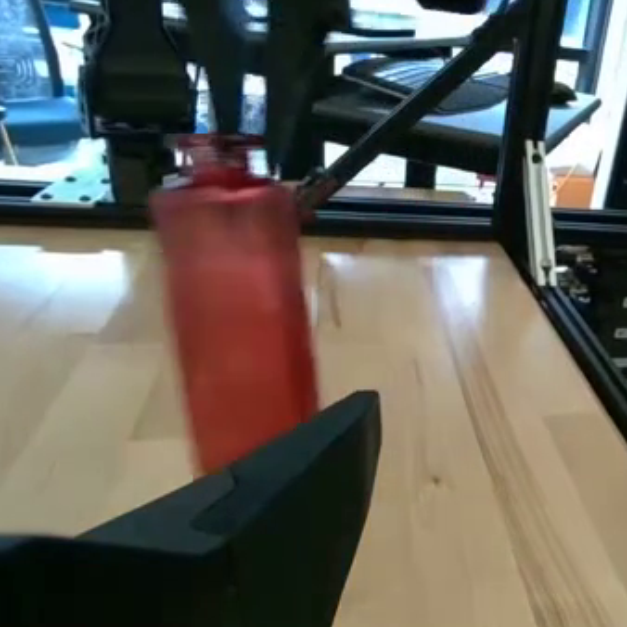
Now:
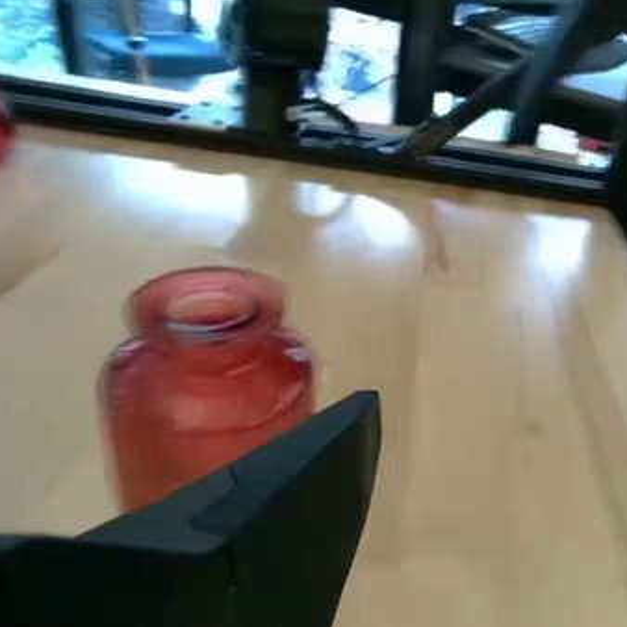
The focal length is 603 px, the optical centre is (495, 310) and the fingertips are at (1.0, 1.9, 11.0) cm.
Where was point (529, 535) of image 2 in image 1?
[437, 587]
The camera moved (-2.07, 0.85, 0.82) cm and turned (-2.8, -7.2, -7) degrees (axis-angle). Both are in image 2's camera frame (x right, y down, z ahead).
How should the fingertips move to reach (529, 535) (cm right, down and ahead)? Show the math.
Match in image 1: (437, 587)
Lens distortion: small
Corrected for the turn = (437, 587) rotated by (2.8, 7.2, 7) degrees = (483, 546)
Parallax in x = 483 - 529 = -46 px
Pixels from centre = 483 - 495 = -12 px
Depth = (focal length × move right - pixels from centre × move ahead) / parallax = (603 × (-2.07) - (-12) × 0.82) / (-46) = (-1248.21 - (-9.84)) / (-46) = -1238.37 / (-46) = 26.9 cm
Right of the camera = (x - centre x) × depth / focal length = (529 - 495) × 26.9 / 603 = 1.5 cm
Down from the camera = (y - centre y) × depth / focal length = (535 - 310) × 26.9 / 603 = 10.0 cm
From the fingertips = (right, down, depth) - fingertips = (1.5, 10.0, 26.9) - (1.0, 1.9, 11.0) = (0.5, 8.1, 15.9) cm
If I closed now, would that point be between the fingertips? no
